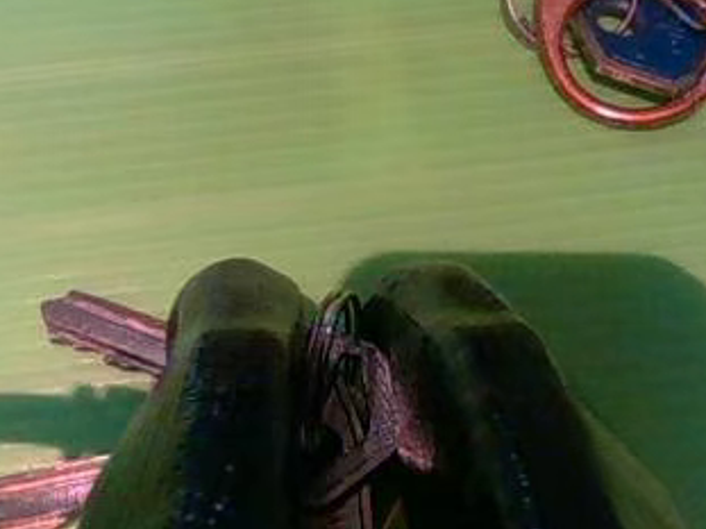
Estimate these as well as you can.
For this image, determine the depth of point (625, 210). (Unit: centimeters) 11.9 centimeters.
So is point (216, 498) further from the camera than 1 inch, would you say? Yes.
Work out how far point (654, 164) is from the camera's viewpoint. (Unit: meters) 0.122 meters.
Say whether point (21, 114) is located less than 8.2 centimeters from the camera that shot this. No.
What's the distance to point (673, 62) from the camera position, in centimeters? 12.6 centimeters.
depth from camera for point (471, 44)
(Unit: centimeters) 12.7 centimeters.
